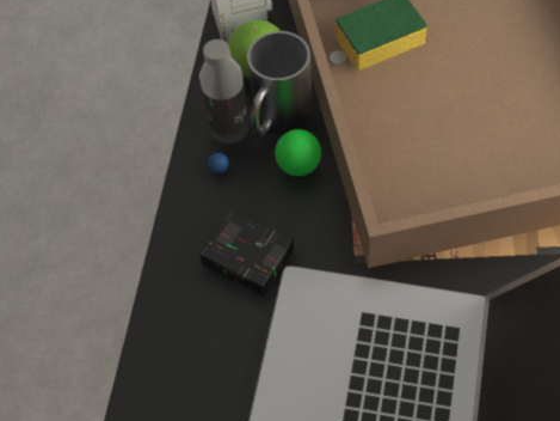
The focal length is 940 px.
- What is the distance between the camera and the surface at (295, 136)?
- 113.6 cm.
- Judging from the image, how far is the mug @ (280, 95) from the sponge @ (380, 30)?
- 19.0 cm.
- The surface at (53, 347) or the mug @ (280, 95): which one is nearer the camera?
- The mug @ (280, 95).
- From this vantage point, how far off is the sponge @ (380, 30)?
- 123.0 cm.
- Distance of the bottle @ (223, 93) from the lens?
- 111.6 cm.
